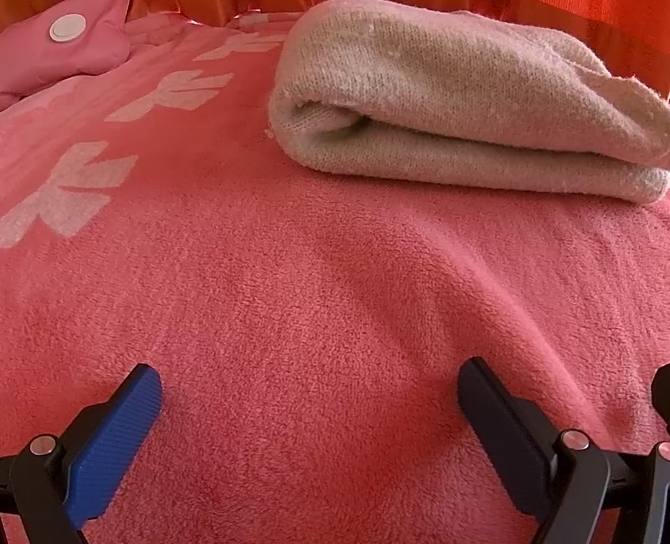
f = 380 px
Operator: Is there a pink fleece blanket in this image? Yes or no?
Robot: yes
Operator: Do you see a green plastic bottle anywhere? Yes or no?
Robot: no
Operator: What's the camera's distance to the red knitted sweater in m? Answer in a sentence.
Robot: I can't spot any red knitted sweater.
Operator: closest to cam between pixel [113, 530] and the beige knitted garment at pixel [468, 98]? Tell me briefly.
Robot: Pixel [113, 530].
